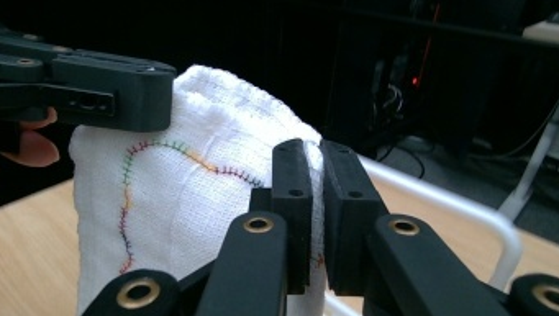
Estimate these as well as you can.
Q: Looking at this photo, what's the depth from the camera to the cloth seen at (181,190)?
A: roughly 13.7 cm
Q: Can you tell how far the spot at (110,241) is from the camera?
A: roughly 15.9 cm
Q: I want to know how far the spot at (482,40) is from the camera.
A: roughly 93.5 cm
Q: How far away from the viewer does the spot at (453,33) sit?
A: roughly 98.6 cm
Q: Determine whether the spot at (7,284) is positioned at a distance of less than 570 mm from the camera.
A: yep
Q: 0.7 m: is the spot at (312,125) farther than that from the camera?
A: yep
